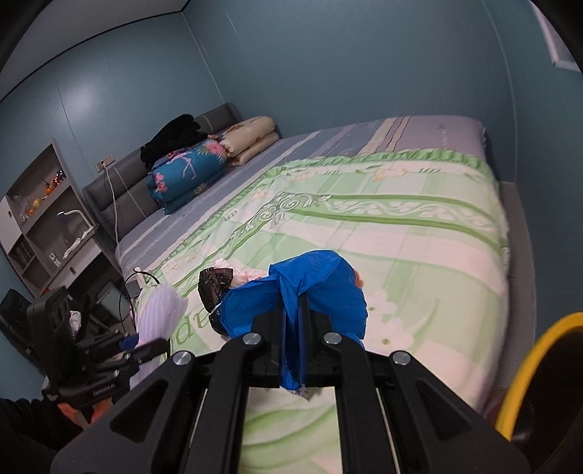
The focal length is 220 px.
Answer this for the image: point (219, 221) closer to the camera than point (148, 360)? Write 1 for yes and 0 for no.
0

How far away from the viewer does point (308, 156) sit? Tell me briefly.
Around 4.0 feet.

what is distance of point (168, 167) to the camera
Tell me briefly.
Looks like 4.4 feet.

